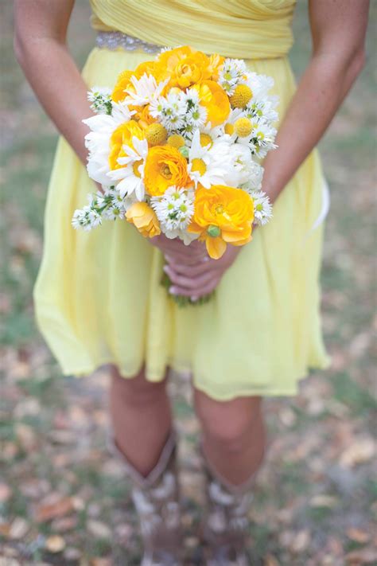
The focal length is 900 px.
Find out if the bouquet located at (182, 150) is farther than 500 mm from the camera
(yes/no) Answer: yes
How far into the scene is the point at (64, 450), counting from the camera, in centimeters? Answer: 192 cm
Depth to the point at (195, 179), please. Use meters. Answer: 1.08 m
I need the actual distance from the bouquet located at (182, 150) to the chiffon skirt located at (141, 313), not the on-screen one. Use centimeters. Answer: 38 cm
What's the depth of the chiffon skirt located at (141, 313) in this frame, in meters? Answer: 1.41 m
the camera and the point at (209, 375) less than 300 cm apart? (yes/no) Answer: yes
